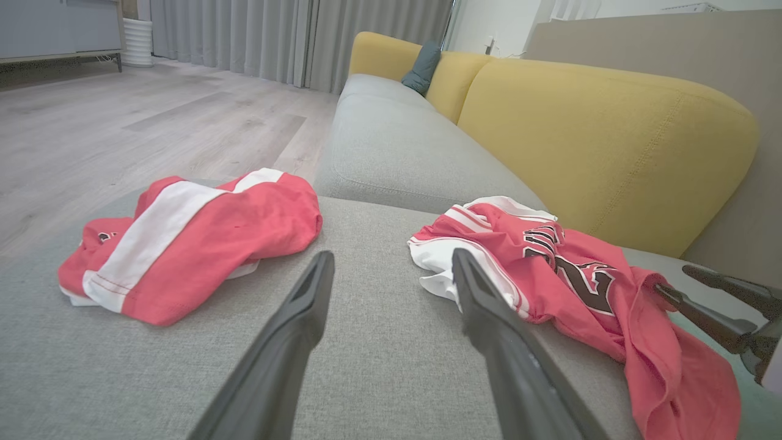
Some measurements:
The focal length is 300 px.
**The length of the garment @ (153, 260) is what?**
239 mm.

